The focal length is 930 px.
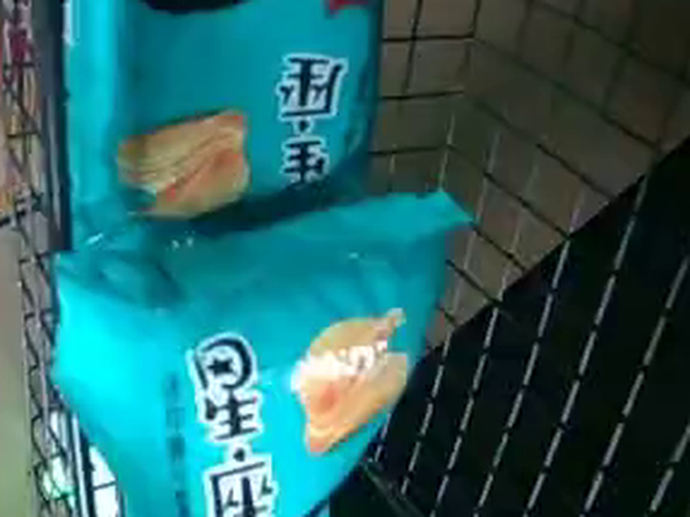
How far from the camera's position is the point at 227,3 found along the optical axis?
135mm

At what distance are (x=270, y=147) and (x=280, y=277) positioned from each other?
1.15 inches

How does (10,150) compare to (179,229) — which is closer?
(179,229)

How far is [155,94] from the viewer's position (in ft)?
0.44

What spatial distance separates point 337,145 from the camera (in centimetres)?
15.2

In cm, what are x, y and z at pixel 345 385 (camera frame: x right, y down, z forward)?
(0.0, 1.8, 13.0)

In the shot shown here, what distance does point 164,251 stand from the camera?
13.1 cm

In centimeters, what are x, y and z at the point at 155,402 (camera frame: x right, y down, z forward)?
(-2.5, 1.9, 12.0)

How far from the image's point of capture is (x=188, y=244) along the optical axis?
133 millimetres

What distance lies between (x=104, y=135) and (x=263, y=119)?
0.082 feet

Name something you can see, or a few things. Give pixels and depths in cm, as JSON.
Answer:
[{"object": "teal chips packet", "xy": [236, 407], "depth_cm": 12.2}]

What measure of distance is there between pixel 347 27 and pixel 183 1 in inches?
1.06

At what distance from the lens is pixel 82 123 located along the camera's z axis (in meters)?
0.13

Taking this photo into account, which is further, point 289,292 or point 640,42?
point 640,42

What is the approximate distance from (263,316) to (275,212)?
0.105 feet

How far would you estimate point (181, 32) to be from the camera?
134 millimetres

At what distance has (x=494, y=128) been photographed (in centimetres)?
72.9

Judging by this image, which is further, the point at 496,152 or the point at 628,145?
the point at 628,145
